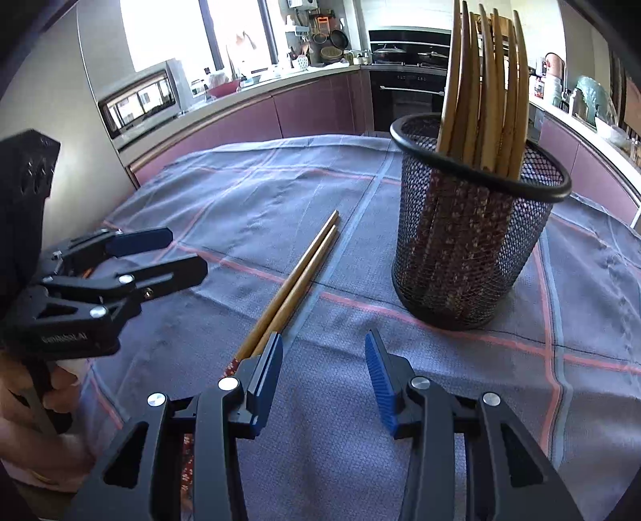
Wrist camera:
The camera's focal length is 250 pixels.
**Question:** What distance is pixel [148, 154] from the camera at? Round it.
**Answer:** 50 centimetres

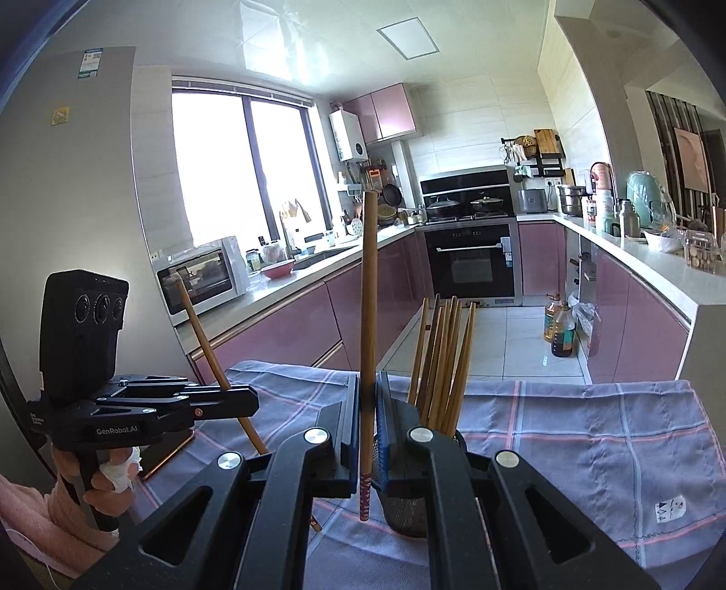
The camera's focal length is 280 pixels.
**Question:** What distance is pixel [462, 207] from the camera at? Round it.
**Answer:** 233 centimetres

